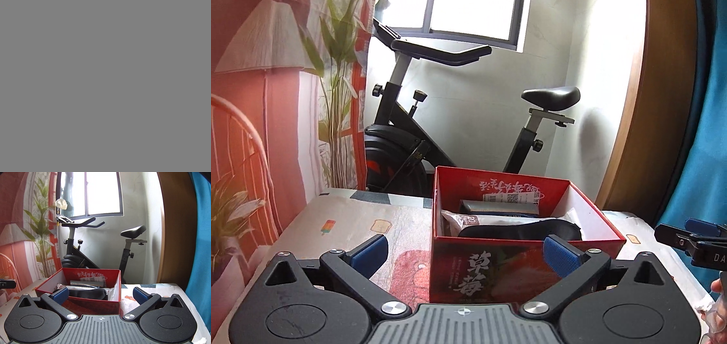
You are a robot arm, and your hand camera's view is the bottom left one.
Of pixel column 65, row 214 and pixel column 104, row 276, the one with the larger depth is pixel column 65, row 214.
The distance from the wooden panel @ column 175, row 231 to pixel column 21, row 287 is 41.3 inches.
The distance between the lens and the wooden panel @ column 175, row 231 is 17.5 inches.
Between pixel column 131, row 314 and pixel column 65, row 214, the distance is 64.4 inches.
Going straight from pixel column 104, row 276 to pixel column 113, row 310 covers 9.0 inches.
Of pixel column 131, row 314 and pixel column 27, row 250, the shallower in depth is pixel column 131, row 314.
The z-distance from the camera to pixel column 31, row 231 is 22.1 inches.
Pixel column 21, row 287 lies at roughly 19.6 inches from the camera.
